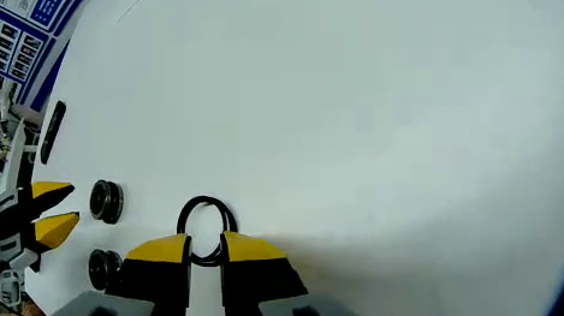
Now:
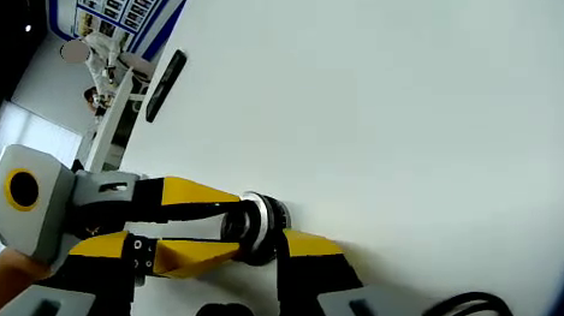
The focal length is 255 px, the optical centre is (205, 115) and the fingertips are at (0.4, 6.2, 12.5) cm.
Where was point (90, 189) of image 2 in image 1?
out of view
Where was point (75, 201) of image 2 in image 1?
out of view
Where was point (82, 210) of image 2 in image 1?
out of view
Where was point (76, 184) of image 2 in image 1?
out of view
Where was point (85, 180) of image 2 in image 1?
out of view
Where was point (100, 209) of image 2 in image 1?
[3, 217]
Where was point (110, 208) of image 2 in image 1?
[8, 214]
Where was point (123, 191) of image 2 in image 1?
[12, 200]
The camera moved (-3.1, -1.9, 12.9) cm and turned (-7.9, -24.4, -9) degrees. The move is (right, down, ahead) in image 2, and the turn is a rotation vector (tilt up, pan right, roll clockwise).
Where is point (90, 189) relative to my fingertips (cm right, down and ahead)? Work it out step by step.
In image 1: out of view, so can't triangulate
Depth by eye ≈ 16.6 cm
Right of the camera ≈ -8.4 cm
Down from the camera ≈ 5.4 cm
Offset = (right, down, depth) - fingertips = (-8.4, 5.4, 16.6) - (0.4, 6.2, 12.5) = (-8.8, -0.8, 4.1) cm
Between the fingers? no
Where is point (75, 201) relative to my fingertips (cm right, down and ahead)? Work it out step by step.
In image 1: out of view, so can't triangulate
Depth by eye ≈ 16.0 cm
Right of the camera ≈ -9.5 cm
Down from the camera ≈ 6.3 cm
Offset = (right, down, depth) - fingertips = (-9.5, 6.3, 16.0) - (0.4, 6.2, 12.5) = (-9.9, 0.1, 3.5) cm
Between the fingers? no
